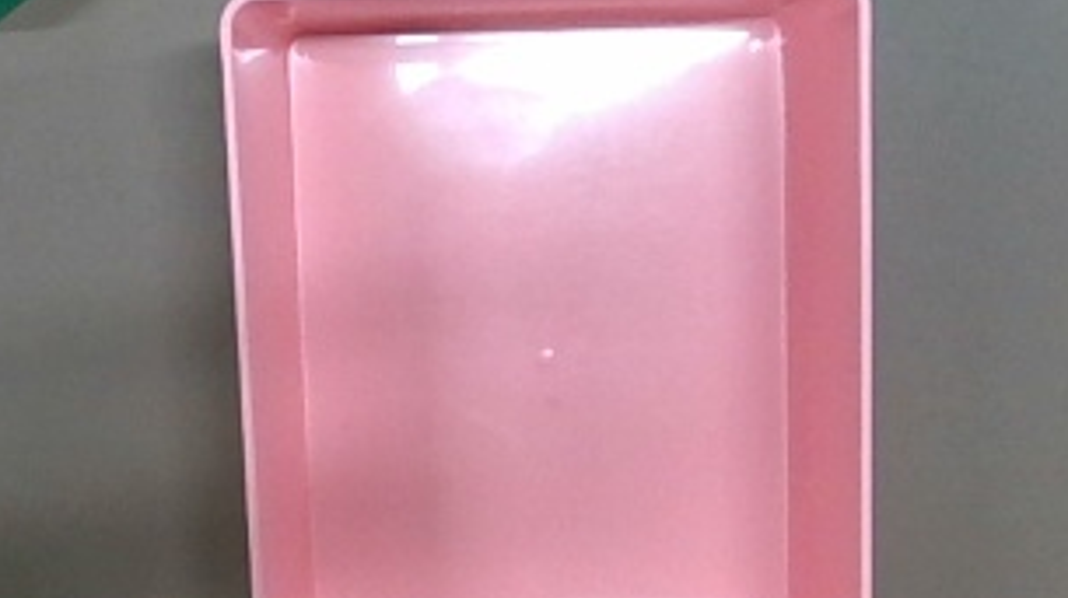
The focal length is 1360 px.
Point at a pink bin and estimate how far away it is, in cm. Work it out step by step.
Location: (835, 365)
Edge pixels: (245, 402), (871, 379)
Size in the image = √((871 - 245)² + (402 - 379)²) = 626 px
Real size ≈ 24.6 cm
Depth = focal length · real size / size in the image = 1360 · 24.6 / 626 = 53.4 cm
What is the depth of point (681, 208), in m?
0.604
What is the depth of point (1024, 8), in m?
0.593
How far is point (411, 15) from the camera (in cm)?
55.6
